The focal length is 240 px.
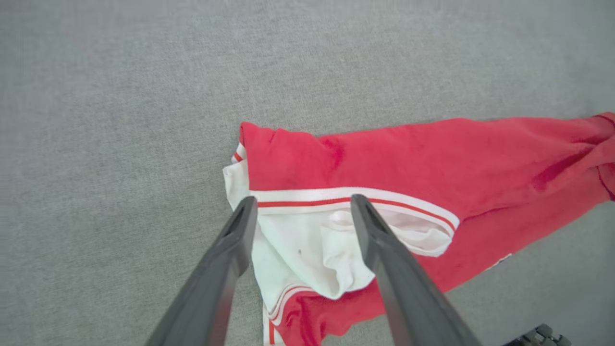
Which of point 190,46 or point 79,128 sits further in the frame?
point 190,46

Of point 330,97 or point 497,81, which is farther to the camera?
point 497,81

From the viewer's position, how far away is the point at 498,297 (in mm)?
219

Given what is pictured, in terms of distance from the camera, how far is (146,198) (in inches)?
6.93

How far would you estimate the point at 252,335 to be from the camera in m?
0.17

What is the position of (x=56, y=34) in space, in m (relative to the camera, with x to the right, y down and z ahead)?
(-0.227, -0.135, 0.196)

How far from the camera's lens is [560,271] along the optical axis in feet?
0.78

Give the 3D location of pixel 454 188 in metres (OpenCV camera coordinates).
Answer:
(0.124, 0.004, 0.194)

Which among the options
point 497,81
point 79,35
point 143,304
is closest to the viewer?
point 143,304

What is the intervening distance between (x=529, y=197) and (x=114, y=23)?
417mm

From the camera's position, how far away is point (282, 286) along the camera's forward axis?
0.16 metres

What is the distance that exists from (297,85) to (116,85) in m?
0.15

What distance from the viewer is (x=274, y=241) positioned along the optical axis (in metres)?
0.16

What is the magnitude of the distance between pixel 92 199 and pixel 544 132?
39.4 cm

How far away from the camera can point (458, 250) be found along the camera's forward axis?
7.89 inches

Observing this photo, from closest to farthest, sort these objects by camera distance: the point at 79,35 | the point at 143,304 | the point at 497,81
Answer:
the point at 143,304, the point at 79,35, the point at 497,81

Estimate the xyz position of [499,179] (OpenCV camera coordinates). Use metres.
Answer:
(0.174, -0.003, 0.207)

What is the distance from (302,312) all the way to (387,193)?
109 mm

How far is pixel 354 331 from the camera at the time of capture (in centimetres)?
19.1

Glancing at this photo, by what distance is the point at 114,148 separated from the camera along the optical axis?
7.07 inches

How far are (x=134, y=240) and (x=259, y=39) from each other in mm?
199

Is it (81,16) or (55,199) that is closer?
(55,199)

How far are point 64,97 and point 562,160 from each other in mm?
455
